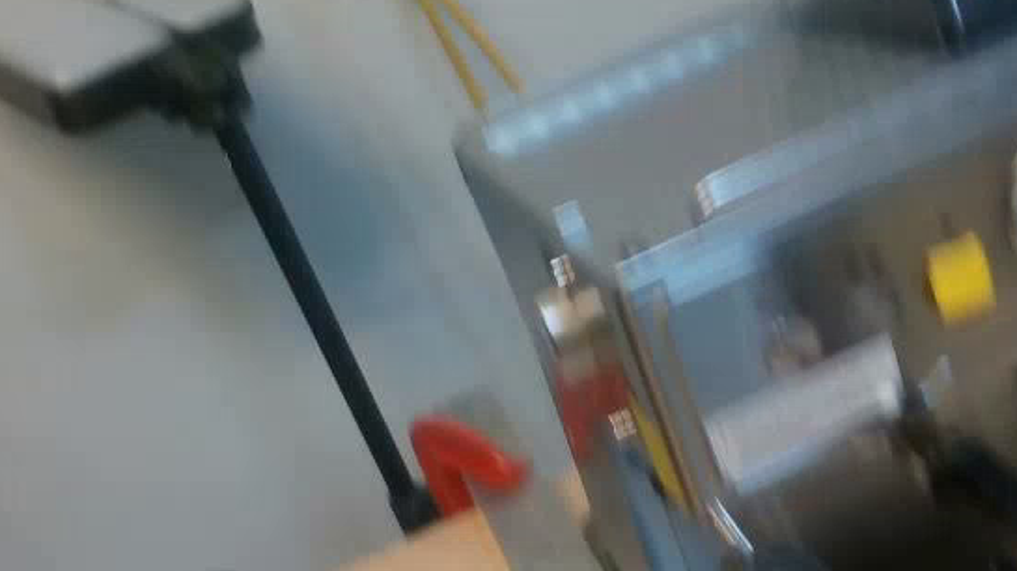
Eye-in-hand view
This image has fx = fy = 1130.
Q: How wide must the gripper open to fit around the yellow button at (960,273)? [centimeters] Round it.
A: 2 centimeters.
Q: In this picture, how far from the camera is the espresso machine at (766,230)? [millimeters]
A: 357 millimeters.
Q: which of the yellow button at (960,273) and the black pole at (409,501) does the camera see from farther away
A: The black pole.
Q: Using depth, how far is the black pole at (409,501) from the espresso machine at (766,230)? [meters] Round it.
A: 0.67 meters.
